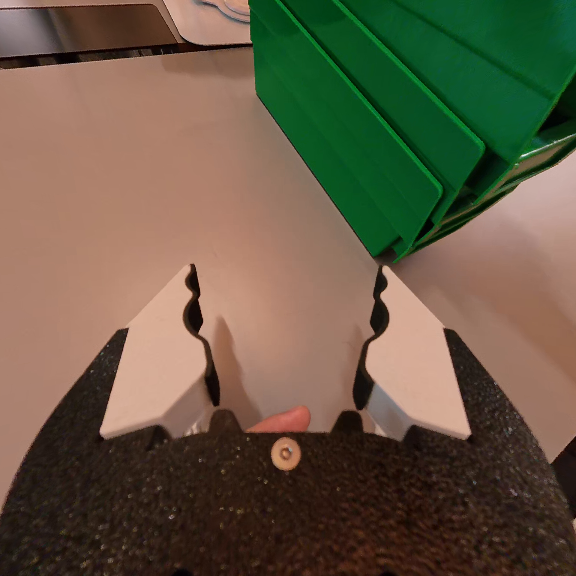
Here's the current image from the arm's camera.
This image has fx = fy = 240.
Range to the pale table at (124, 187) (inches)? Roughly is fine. That's 9 in.
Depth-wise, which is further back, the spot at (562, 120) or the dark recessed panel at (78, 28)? Probably the dark recessed panel at (78, 28).
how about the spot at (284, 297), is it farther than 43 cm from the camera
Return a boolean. false
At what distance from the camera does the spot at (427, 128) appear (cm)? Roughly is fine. 14 cm, roughly.
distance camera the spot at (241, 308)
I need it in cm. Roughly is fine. Close to 21 cm.
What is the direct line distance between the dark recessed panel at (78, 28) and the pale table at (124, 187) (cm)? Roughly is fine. My estimate is 26 cm.
